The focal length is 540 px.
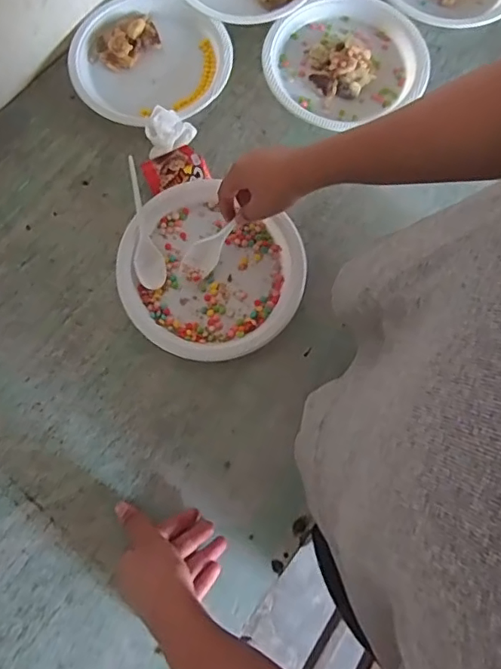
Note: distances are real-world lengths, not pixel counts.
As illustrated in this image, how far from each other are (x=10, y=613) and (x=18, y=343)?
0.841 feet

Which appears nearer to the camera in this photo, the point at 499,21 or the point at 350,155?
the point at 350,155

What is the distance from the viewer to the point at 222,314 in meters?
0.61

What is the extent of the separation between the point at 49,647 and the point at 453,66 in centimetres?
79.8

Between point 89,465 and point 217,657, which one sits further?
point 89,465

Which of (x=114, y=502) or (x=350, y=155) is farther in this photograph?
(x=114, y=502)

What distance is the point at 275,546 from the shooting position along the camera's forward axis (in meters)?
0.57

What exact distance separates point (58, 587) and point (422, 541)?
44.4 cm

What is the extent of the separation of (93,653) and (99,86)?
62.2cm

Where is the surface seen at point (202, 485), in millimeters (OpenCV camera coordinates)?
(-51, 146, 580)

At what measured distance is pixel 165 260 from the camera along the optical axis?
24.27 inches

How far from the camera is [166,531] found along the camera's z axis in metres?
0.55

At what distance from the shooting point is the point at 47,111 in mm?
647

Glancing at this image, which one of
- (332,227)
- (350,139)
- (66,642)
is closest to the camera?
(350,139)

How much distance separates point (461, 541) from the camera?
0.21 metres

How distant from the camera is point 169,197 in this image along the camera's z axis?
0.61 metres

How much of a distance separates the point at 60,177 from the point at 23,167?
50 mm

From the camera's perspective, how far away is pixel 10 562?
560 millimetres

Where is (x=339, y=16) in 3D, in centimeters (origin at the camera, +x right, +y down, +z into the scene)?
(12.0, -42.9, 68.4)

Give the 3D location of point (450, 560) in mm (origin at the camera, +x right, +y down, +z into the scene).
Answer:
(70, 78, 217)

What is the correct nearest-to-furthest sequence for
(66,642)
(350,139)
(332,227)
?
(350,139) < (66,642) < (332,227)

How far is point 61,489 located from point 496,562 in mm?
470

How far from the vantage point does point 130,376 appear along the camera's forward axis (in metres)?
0.60
